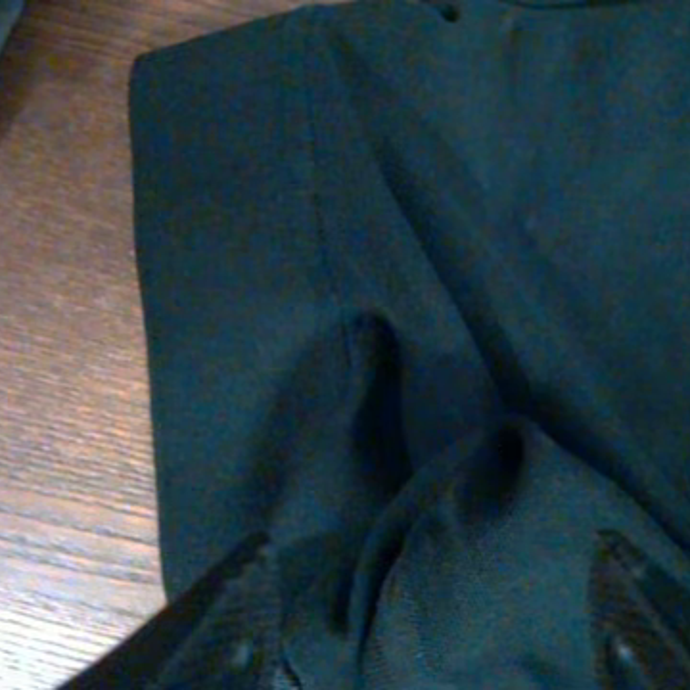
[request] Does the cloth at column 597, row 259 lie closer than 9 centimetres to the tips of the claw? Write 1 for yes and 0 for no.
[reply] 0
